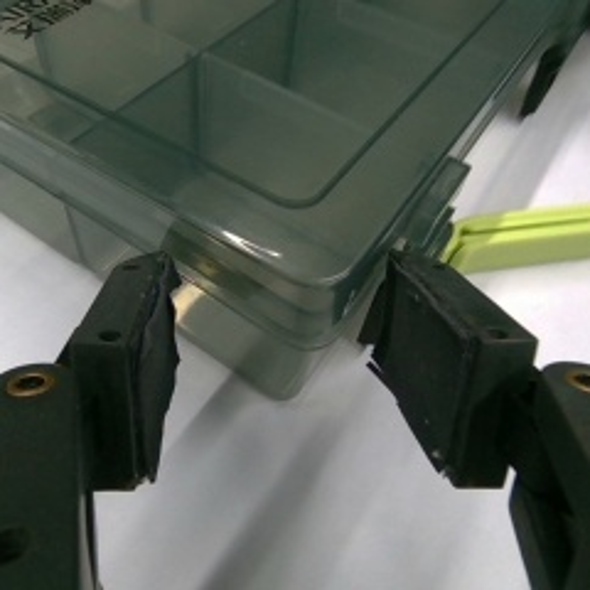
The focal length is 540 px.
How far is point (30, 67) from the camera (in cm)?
11.5
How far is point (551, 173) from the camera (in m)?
0.18
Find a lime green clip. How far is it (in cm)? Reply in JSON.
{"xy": [551, 234], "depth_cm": 14.6}
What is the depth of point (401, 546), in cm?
10.9
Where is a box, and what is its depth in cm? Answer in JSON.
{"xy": [242, 131], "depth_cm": 10.6}
